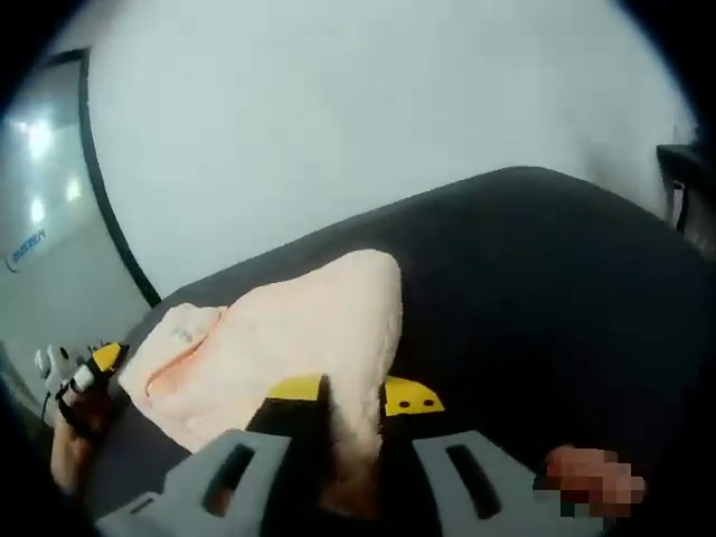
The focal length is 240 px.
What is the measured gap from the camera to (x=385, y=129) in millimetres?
382

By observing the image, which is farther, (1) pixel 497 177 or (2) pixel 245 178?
(2) pixel 245 178

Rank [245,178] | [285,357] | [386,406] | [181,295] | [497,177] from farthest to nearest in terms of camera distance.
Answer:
[181,295] → [245,178] → [497,177] → [285,357] → [386,406]

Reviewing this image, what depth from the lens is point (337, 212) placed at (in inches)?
18.83

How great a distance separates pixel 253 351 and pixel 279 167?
1.352ft

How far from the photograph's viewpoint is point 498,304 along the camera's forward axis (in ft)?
0.414

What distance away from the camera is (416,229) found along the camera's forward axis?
0.889 feet

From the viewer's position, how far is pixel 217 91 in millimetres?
348

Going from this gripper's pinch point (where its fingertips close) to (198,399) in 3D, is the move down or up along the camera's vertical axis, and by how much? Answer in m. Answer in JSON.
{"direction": "down", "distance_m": 0.038}

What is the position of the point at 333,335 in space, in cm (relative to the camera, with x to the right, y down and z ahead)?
(-1.1, 3.4, 11.6)

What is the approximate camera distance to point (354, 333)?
0.365 feet

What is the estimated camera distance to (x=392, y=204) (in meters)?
0.422

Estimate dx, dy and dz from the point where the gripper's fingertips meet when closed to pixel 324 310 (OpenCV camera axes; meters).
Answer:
(-0.029, -0.031, 0.006)

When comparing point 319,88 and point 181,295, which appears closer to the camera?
point 319,88

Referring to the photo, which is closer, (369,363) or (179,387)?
(369,363)

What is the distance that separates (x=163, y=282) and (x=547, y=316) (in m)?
1.016

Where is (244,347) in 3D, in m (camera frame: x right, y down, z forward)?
(-0.076, 0.054, 0.141)

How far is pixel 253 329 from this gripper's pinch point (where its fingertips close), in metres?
0.087

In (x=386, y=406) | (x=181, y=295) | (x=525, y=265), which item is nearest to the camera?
(x=386, y=406)

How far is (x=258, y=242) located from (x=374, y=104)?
400mm

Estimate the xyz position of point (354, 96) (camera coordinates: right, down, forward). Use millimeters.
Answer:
(-4, -316, 354)

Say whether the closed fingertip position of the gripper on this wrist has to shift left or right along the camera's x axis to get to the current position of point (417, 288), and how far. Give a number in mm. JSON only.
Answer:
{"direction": "right", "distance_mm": 36}

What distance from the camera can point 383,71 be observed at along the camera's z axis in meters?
0.320

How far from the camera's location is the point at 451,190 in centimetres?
35.7

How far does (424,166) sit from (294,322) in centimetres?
39.1

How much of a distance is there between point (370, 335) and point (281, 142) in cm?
44.4

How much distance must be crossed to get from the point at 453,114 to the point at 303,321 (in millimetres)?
437
